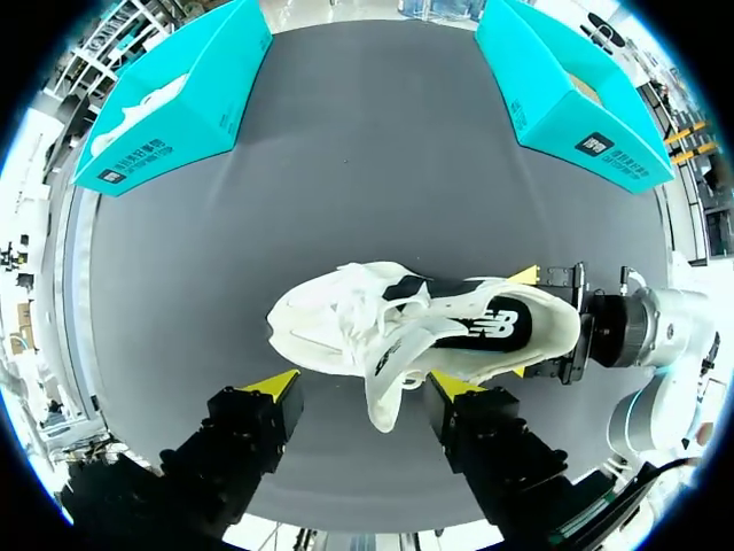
camera-to-point (203, 196) distance (mm):
269
point (250, 142) depth (from camera) (mm):
265
depth reading for point (407, 455) (mm):
260
camera range to point (195, 152) (mm):
248
camera depth of point (540, 185) (mm):
248
point (412, 239) camera range (mm):
257
straight-line distance point (412, 239) to point (203, 196) (mm):
286
point (196, 224) / point (540, 185) distance (mm):
476
